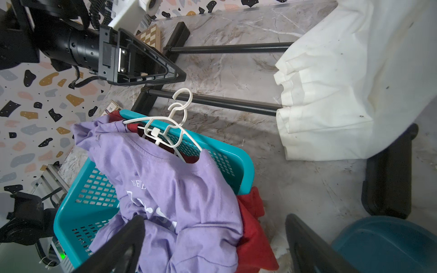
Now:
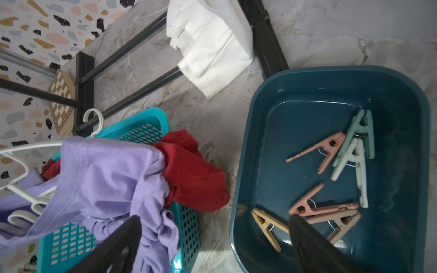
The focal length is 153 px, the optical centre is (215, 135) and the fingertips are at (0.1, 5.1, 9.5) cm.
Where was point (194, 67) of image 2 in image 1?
[293, 123]
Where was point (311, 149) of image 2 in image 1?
out of view
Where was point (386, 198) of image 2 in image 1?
out of view
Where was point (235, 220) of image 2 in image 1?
out of view
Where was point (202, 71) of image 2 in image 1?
[299, 130]
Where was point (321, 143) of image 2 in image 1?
out of view
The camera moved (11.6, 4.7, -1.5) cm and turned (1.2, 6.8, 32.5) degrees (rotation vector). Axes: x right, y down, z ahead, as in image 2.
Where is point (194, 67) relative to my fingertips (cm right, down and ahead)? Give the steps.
In image 1: (293, 123)
Lens distortion: small
Without the rotation = (293, 123) rotated by (-1.2, -6.8, -32.5) degrees = (255, 93)
Disparity in x = 255 - 194 = 61 px
Pixels from centre = 255 - 215 = 40 px
Depth = (focal length × move right - pixels from centre × move ahead) / disparity = (153 × 11.6 - 40 × (-1.5)) / 61 = (1774.8 - (-60)) / 61 = 1834.8 / 61 = 30.1 cm
Right of the camera ≈ -4.0 cm
Down from the camera ≈ -12.4 cm
From the fingertips = (right, down, depth) - fingertips = (-4.0, -12.4, 30.1) - (0.1, 5.1, 9.5) = (-4.1, -17.5, 20.6) cm
Would closing now pinch that exact spot? no
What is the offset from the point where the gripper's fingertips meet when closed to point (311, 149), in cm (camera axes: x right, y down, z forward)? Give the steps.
In image 1: out of view, so can't triangulate
Depth by eye ≈ 21.6 cm
Right of the camera ≈ 13.6 cm
Down from the camera ≈ 1.8 cm
From the fingertips = (right, down, depth) - fingertips = (13.6, 1.8, 21.6) - (0.1, 5.1, 9.5) = (13.5, -3.3, 12.1) cm
Would closing now pinch that exact spot? no
